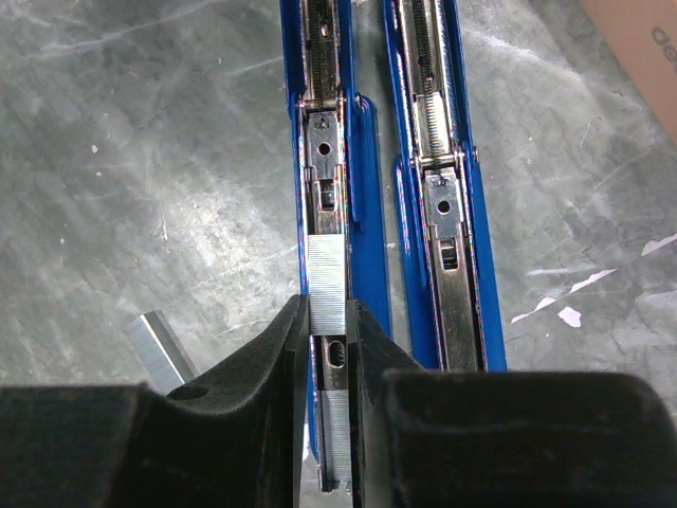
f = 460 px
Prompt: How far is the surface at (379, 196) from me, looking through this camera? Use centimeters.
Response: about 17.4 cm

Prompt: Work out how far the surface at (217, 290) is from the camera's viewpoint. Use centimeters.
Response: about 19.7 cm

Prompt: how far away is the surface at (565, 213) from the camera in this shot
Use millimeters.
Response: about 168 mm

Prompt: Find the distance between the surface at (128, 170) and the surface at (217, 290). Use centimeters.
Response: about 6.5 cm

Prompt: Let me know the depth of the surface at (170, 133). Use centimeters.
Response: about 19.4 cm

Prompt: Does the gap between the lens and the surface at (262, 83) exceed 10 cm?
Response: yep

